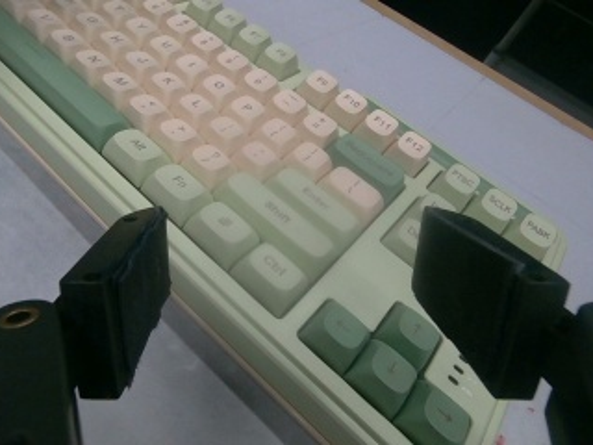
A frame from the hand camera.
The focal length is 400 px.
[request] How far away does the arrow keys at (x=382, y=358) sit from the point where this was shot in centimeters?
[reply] 12.7 centimetres
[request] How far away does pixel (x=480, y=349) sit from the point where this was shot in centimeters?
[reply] 8.0 centimetres
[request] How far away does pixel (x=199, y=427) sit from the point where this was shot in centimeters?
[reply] 12.3 centimetres
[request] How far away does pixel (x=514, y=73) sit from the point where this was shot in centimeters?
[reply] 149.3 centimetres
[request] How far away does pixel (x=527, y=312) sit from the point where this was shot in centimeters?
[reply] 7.2 centimetres
